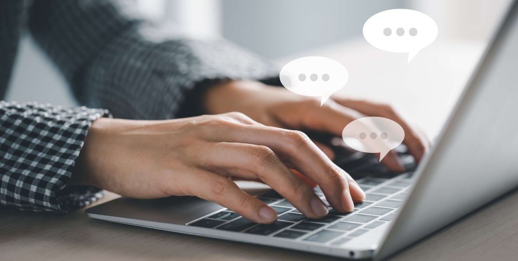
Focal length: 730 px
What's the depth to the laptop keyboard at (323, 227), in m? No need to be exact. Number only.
0.49

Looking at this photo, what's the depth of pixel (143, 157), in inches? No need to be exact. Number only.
22

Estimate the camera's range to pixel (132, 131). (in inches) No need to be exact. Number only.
24

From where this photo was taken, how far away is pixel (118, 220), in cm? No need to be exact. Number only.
54

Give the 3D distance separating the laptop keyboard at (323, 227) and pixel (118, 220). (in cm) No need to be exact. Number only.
15

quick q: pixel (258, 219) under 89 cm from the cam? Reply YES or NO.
YES

